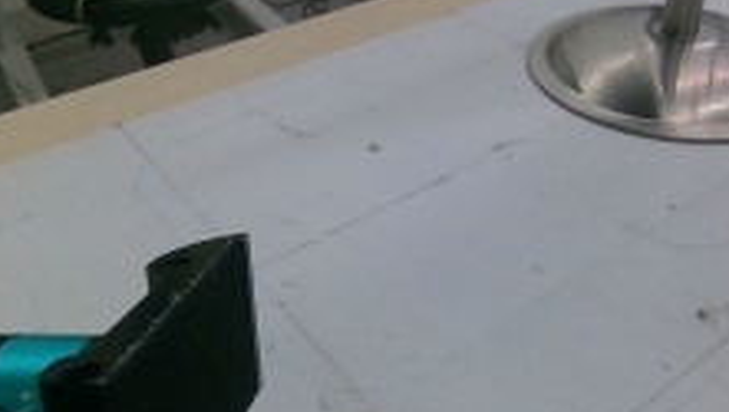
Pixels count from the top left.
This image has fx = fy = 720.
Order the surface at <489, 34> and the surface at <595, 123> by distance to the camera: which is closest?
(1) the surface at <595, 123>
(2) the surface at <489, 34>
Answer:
1
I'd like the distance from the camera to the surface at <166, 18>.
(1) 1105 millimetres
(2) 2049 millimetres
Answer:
1
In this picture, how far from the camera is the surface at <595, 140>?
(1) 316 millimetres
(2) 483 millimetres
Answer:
1
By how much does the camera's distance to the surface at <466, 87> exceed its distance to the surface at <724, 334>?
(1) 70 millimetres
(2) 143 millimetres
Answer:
2
